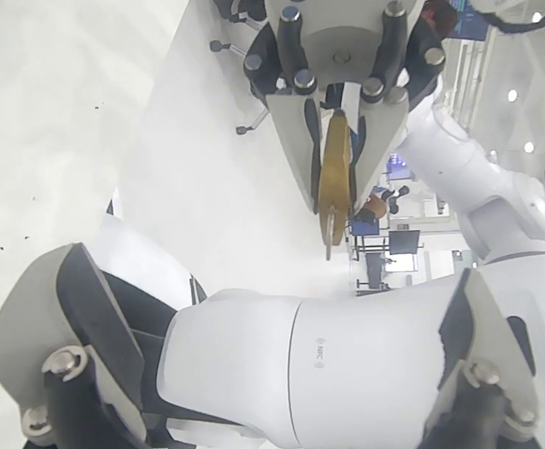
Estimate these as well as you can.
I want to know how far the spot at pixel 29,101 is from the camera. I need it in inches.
11.2 inches.
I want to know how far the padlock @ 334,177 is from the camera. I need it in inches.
5.2 inches.
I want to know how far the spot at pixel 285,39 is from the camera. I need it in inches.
5.9 inches.
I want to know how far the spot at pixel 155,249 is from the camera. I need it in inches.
33.8 inches.
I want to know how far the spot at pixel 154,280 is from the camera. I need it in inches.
32.4 inches.
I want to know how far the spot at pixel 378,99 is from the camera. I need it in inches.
5.7 inches.
